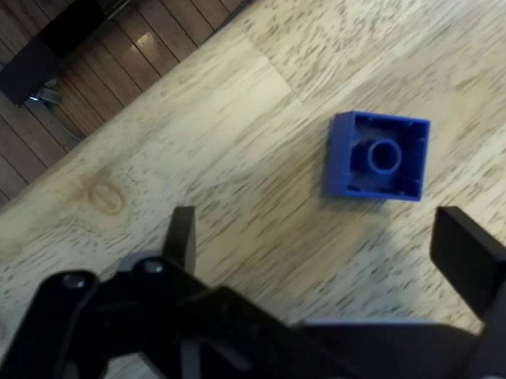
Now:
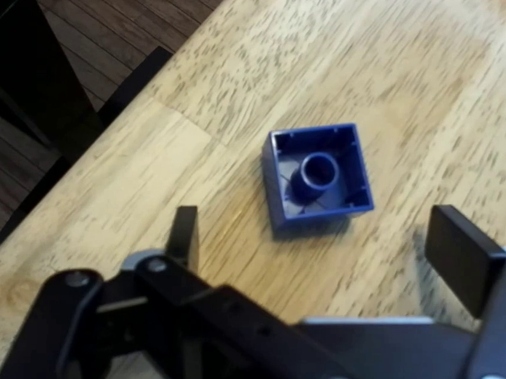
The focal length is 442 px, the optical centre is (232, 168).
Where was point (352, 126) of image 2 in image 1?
[427, 122]
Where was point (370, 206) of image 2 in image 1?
[417, 198]
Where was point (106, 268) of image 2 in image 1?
[174, 187]
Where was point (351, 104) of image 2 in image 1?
[427, 88]
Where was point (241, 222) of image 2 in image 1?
[298, 174]
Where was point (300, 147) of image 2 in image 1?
[372, 125]
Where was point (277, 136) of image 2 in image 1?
[358, 117]
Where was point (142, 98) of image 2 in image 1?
[234, 34]
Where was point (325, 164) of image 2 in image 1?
[391, 152]
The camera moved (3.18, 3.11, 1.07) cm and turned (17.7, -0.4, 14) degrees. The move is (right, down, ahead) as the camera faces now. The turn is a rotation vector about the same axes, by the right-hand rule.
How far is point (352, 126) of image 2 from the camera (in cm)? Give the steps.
In image 1: (427, 122)
Lens distortion: small
Corrected for the turn = (427, 122) rotated by (-17.7, 0.4, -14) degrees = (430, 212)
Parallax in y = 212 - 126 = 86 px
Pixels from centre = 212 - 168 = 44 px
Depth = (focal length · move down - pixels from centre · move ahead) / parallax = (442 · 3.11 - 44 · 1.07) / 86 = (1374.62 - 47.08) / 86 = 1327.54 / 86 = 15.4 cm
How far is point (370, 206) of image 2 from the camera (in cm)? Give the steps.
In image 1: (417, 198)
Lens distortion: small
Corrected for the turn = (417, 198) rotated by (-17.7, 0.4, -14) degrees = (450, 291)
Parallax in y = 291 - 206 = 85 px
Pixels from centre = 291 - 168 = 123 px
Depth = (focal length · move down - pixels from centre · move ahead) / parallax = (442 · 3.11 - 123 · 1.07) / 85 = (1374.62 - 131.61) / 85 = 1243.01 / 85 = 14.6 cm
